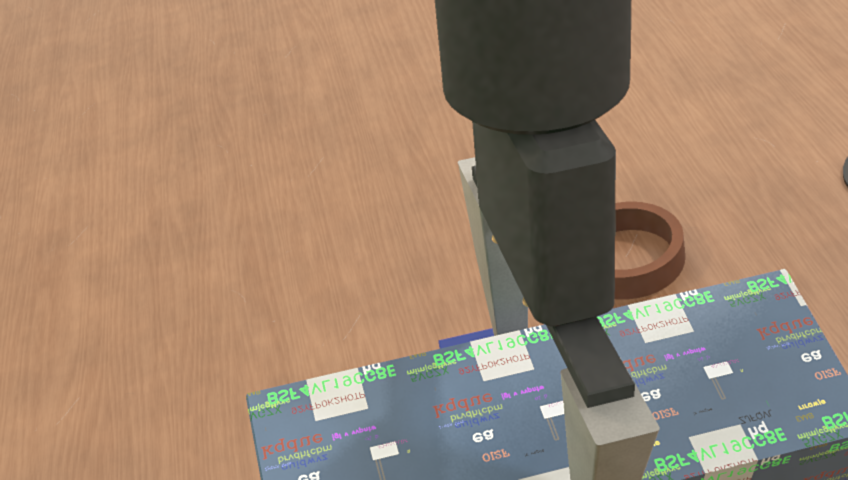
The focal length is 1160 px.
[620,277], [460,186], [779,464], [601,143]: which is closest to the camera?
[601,143]

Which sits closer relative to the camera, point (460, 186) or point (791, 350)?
point (791, 350)

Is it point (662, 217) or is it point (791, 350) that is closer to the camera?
point (791, 350)

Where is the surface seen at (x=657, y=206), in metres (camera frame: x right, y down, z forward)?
(0.194, -0.028, 0.962)

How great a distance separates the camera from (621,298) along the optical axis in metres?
0.922

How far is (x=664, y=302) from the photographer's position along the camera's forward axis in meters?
0.429

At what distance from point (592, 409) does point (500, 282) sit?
0.365 ft

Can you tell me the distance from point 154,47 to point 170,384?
1.965 ft

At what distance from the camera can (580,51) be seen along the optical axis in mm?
299

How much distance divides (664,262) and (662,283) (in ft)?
0.061

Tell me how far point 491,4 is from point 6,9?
1.460 m

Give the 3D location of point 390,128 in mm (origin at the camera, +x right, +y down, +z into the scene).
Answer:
(-34, -113, 1178)

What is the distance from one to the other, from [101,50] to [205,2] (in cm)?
14.6

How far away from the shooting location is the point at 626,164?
1053mm

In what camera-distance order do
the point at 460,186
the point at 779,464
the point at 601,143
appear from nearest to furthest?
1. the point at 601,143
2. the point at 779,464
3. the point at 460,186

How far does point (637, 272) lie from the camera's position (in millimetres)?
907

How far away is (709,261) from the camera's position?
0.935m

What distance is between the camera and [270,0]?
57.26 inches

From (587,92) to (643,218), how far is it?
0.677 metres

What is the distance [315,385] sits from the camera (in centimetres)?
41.2

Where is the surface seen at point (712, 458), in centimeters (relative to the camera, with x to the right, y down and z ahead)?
(9.6, 7.3, 38.7)

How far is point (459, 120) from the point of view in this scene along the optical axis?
1163 mm

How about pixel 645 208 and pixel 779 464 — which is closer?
pixel 779 464
